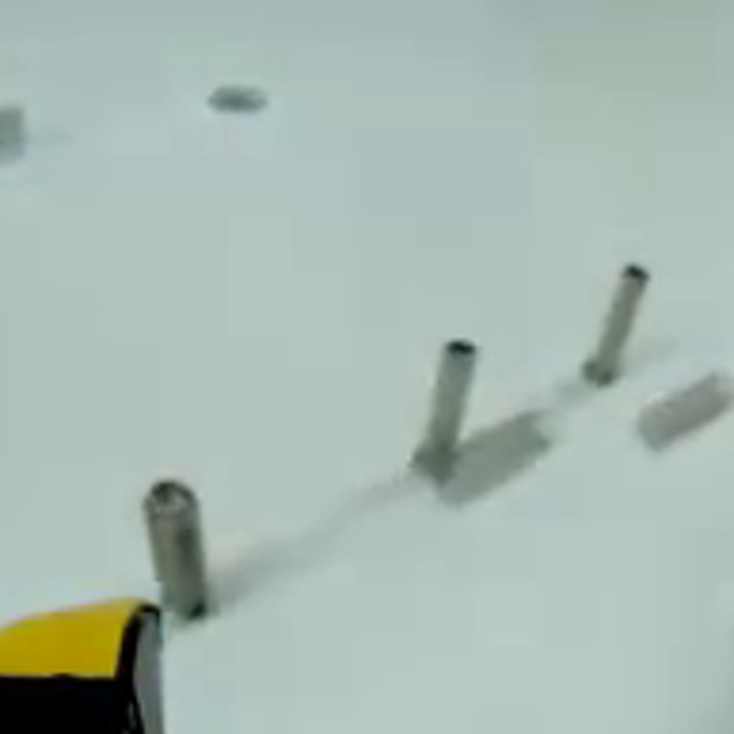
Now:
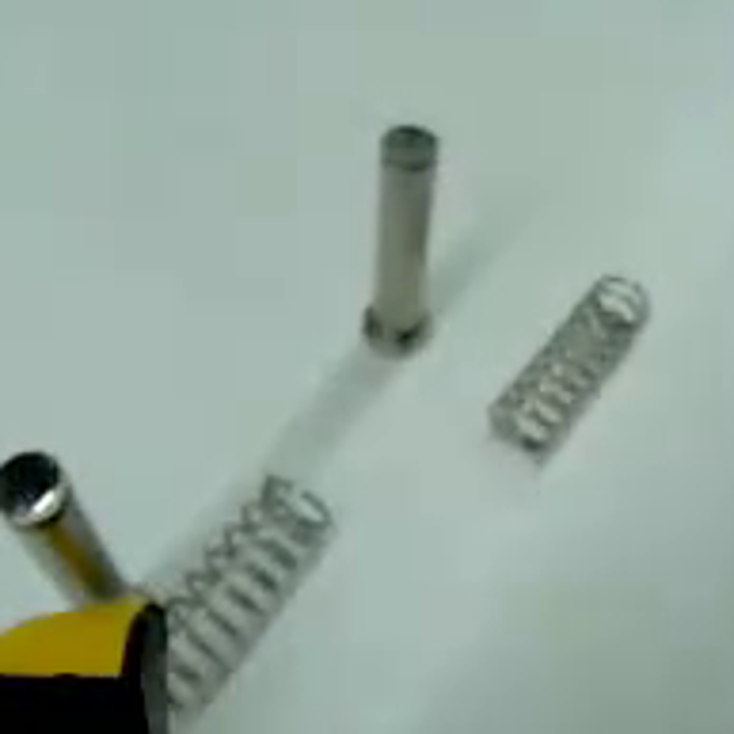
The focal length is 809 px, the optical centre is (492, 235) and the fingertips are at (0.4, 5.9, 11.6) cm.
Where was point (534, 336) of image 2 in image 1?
[666, 391]
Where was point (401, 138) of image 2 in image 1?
[628, 273]
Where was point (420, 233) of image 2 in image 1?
[627, 326]
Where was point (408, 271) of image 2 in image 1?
[616, 346]
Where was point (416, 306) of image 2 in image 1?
[615, 364]
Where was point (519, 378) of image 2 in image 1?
[650, 408]
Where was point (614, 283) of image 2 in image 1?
[724, 376]
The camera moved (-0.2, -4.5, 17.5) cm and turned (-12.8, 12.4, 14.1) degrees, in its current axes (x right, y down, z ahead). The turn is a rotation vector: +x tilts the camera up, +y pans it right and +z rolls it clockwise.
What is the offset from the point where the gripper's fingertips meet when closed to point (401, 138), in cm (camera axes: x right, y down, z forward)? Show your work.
In image 1: (628, 273)
Lens distortion: small
Without the rotation = (628, 273) rotated by (12.8, -12.4, -14.1) degrees = (436, 79)
Shift in y = 79 - 138 = -59 px
Pixels from centre = 79 - 235 = -156 px
Depth = (focal length * move down - pixels from centre * move ahead) / shift = (809 * (-4.5) - (-156) * 17.5) / (-59) = (-3640.5 - (-2730)) / (-59) = -910.5 / (-59) = 15.4 cm
Right of the camera = (x - centre x) * depth / focal length = (401 - 492) * 15.4 / 809 = -1.7 cm
Down from the camera = (y - centre y) * depth / focal length = (138 - 235) * 15.4 / 809 = -1.8 cm
From the fingertips = (right, down, depth) - fingertips = (-1.7, -1.8, 15.4) - (0.4, 5.9, 11.6) = (-2.1, -7.7, 3.8) cm
Would the fingertips close on that exact spot? no
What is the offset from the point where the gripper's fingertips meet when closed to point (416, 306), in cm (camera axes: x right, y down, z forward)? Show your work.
In image 1: (615, 364)
Lens distortion: small
Without the rotation = (615, 364) rotated by (12.8, -12.4, -14.1) degrees = (445, 171)
Shift in y = 171 - 306 = -135 px
Pixels from centre = 171 - 235 = -64 px
Depth = (focal length * move down - pixels from centre * move ahead) / shift = (809 * (-4.5) - (-64) * 17.5) / (-135) = (-3640.5 - (-1120)) / (-135) = -2520.5 / (-135) = 18.7 cm
Right of the camera = (x - centre x) * depth / focal length = (416 - 492) * 18.7 / 809 = -1.8 cm
Down from the camera = (y - centre y) * depth / focal length = (306 - 235) * 18.7 / 809 = 1.6 cm
From the fingertips = (right, down, depth) - fingertips = (-1.8, 1.6, 18.7) - (0.4, 5.9, 11.6) = (-2.2, -4.3, 7.1) cm
Would the fingertips close on that exact spot? no
